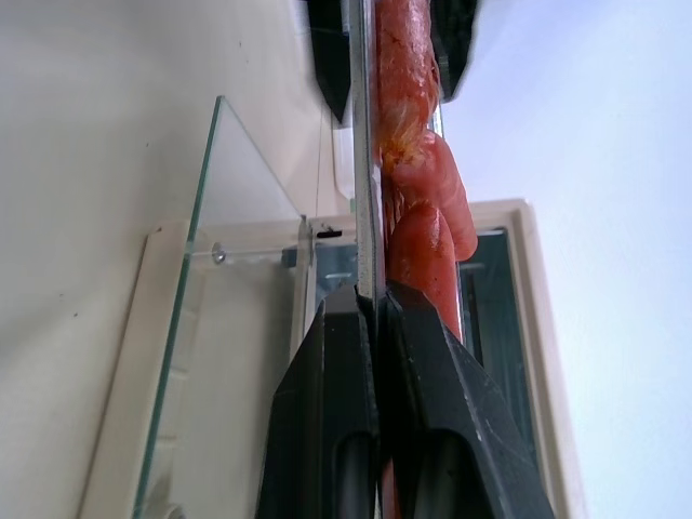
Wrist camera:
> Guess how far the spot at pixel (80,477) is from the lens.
approximately 14.8 cm
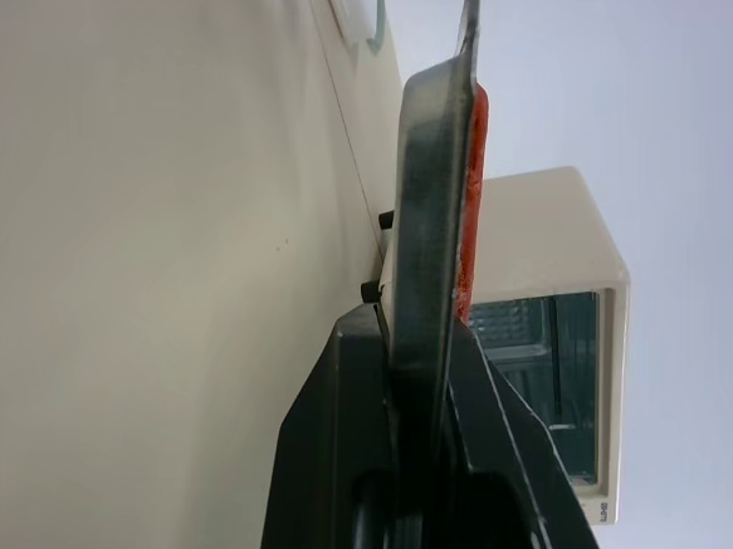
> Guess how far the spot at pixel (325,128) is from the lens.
approximately 30.3 cm
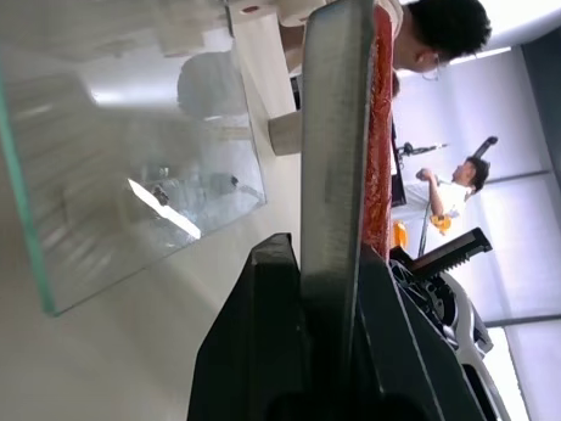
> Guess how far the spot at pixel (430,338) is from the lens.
approximately 6.4 cm
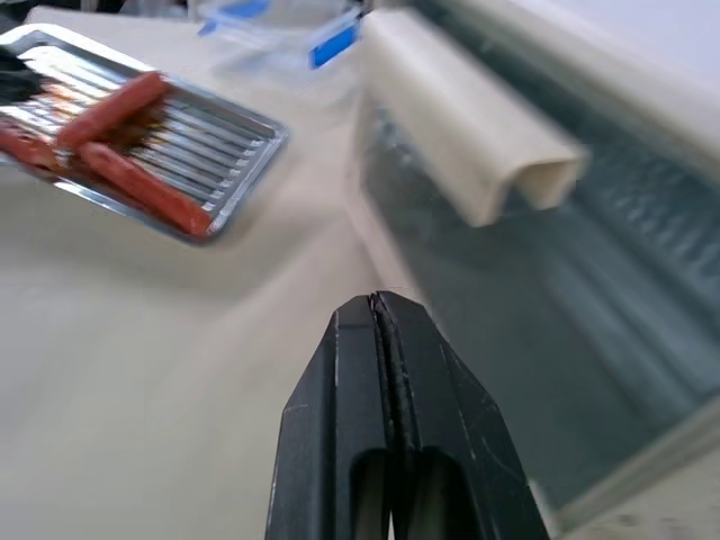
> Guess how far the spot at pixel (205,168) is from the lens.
approximately 37.0 cm
